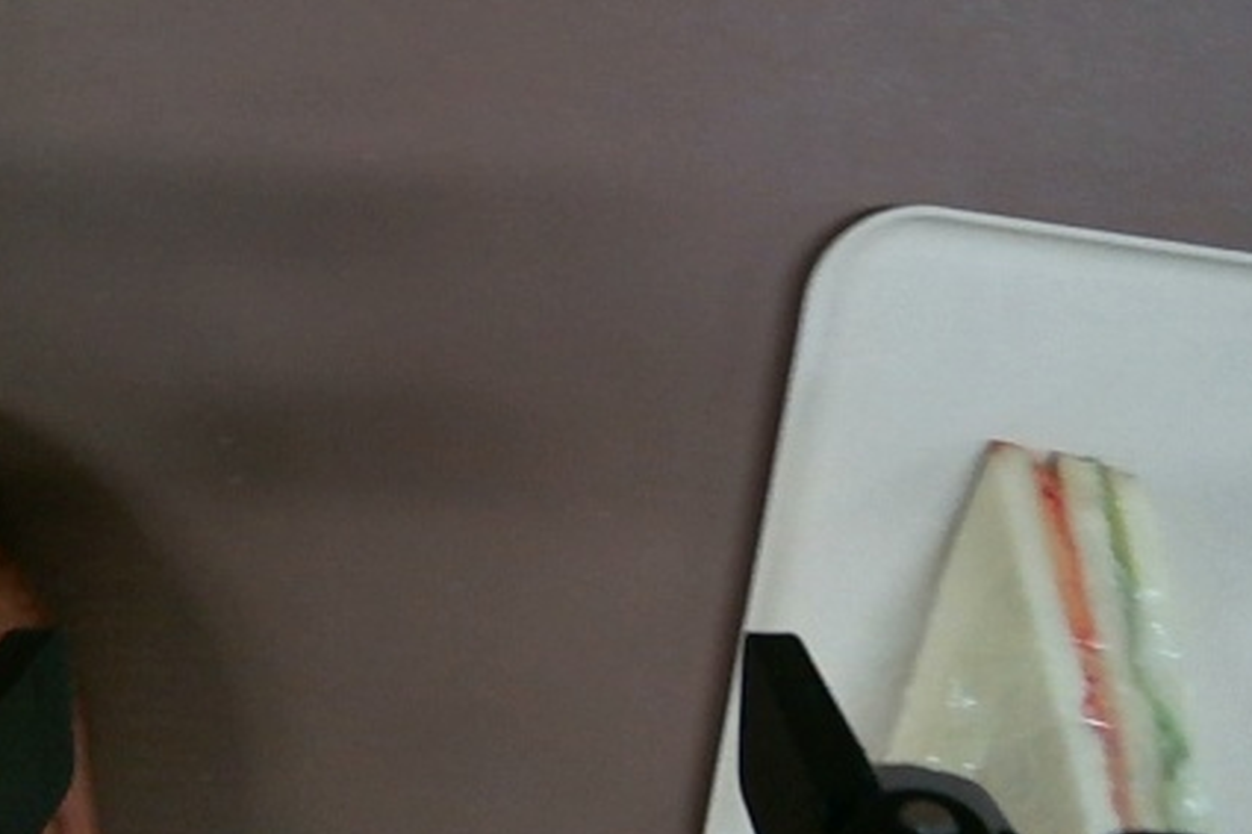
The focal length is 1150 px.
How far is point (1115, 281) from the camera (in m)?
0.351
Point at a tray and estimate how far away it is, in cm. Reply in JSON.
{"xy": [1200, 352], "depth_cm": 35.1}
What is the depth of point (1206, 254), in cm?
34.5
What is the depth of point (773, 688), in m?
0.129
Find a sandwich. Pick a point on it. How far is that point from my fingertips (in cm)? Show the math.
Where the fingertips would meet: pixel (415, 643), depth: about 16.3 cm
Sandwich: pixel (1064, 629), depth: about 34.8 cm
Ahead = object depth - fingertip depth = 34.8 - 16.3 = 18.5 cm
Right of the fingertips: about 18.5 cm
Down from the fingertips: about 5.5 cm
Straight-line distance = sqrt(ahead^2 + right^2 + down^2) = sqrt(18.5^2 + 18.5^2 + 5.5^2) = 26.7 cm
